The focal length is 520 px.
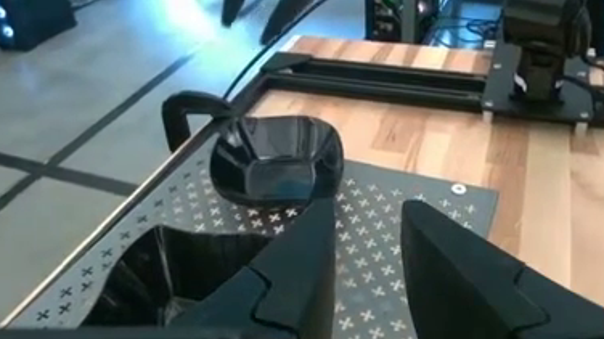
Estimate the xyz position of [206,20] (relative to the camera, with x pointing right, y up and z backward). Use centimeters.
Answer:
(-61.0, 95.9, -330.8)

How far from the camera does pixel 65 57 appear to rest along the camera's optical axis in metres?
3.01

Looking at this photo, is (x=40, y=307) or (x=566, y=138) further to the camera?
(x=566, y=138)

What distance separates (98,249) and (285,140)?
0.13m

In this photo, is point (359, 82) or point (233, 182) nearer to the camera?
point (233, 182)

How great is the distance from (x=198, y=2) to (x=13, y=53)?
1211mm

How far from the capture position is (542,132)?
59.8 centimetres

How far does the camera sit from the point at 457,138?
603 millimetres

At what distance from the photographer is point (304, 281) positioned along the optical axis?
7.1cm

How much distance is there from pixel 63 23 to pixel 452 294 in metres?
3.76

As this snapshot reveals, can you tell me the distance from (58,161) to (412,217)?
7.454ft

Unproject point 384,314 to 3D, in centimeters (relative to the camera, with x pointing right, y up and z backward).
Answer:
(4.2, -7.2, -26.3)

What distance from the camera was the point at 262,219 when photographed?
320 millimetres

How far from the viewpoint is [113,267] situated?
9.89 inches

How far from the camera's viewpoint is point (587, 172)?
53.2cm

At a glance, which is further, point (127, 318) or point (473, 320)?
point (127, 318)

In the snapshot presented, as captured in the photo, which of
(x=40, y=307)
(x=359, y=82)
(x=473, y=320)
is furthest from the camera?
(x=359, y=82)

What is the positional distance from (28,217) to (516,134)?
1.76 metres

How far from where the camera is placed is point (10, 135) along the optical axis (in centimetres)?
234.4

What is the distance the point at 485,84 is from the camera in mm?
651

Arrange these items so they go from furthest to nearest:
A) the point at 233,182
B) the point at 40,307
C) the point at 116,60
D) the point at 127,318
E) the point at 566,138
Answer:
the point at 116,60 > the point at 566,138 > the point at 233,182 > the point at 40,307 > the point at 127,318

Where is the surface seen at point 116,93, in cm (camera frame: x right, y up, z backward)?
(-91.7, 37.7, -259.7)

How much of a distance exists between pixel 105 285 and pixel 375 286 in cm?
13.2
